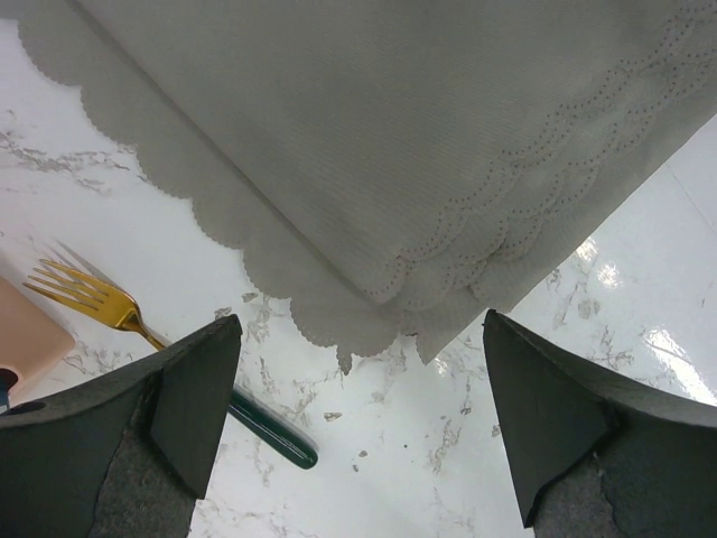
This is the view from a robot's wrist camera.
the handle @ (244,409) side relative to gripper (left/right) ... left
the fork @ (98,299) L-R distance from jaws (inches; positive means right) ... -6
